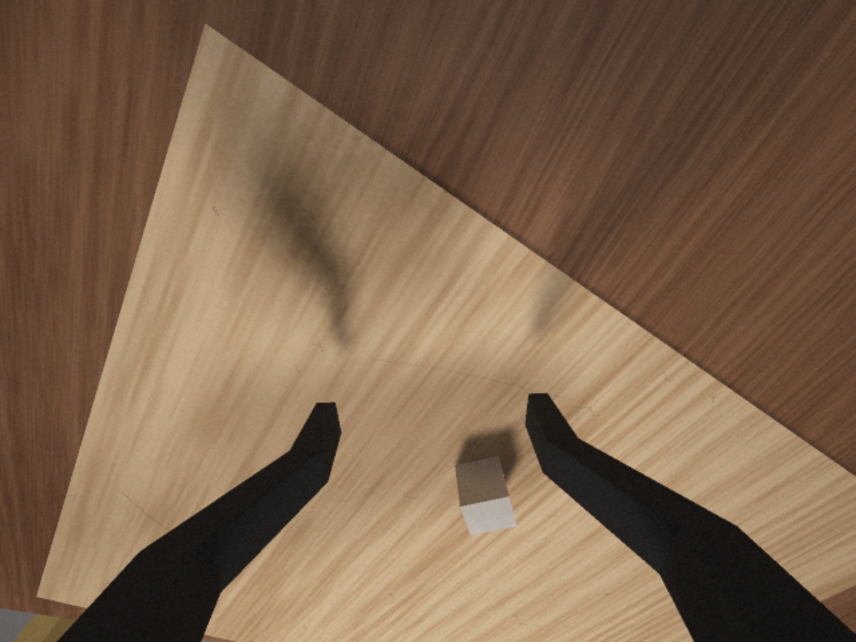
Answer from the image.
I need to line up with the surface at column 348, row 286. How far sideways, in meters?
left 0.024

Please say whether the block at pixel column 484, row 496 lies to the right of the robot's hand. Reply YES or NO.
YES

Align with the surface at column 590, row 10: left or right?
right

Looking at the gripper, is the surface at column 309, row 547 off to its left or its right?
left

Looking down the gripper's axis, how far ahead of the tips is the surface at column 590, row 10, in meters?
0.020

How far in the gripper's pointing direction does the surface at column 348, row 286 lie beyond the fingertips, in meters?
0.018

